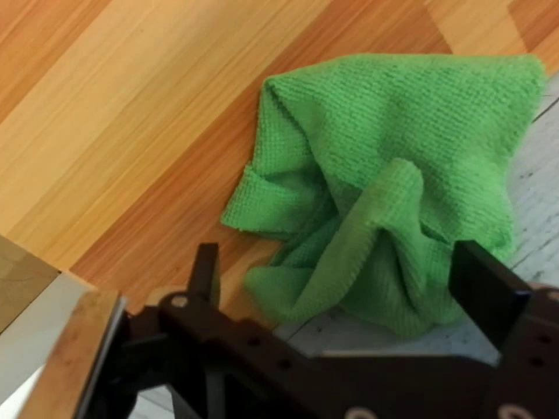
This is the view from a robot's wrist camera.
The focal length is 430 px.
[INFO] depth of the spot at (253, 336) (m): 0.092
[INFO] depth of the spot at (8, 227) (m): 0.176
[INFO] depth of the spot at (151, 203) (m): 0.187
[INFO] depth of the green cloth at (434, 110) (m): 0.158
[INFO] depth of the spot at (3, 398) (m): 0.227
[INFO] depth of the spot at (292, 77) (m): 0.169
